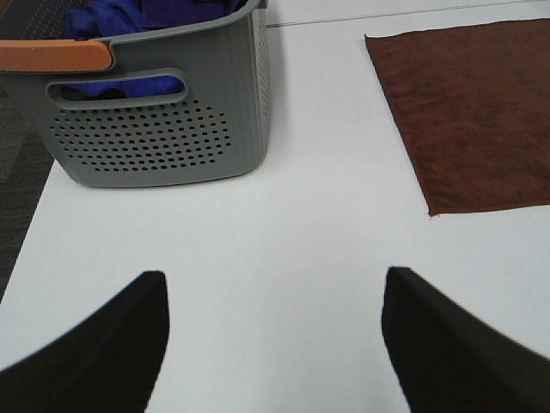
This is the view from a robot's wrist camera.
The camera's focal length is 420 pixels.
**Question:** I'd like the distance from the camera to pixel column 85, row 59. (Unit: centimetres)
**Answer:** 31.8cm

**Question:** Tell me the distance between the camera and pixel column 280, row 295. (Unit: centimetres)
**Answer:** 38.6cm

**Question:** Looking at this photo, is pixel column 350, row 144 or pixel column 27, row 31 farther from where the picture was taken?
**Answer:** Pixel column 350, row 144

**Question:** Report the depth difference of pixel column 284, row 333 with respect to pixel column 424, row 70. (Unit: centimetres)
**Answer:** -22.2cm

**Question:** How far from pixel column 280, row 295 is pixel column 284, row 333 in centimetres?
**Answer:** 3.5cm

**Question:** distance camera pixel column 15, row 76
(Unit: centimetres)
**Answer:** 34.2cm

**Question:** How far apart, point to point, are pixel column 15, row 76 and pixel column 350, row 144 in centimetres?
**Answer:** 34.1cm

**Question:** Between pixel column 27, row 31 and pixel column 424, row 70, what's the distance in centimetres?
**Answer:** 47.7cm

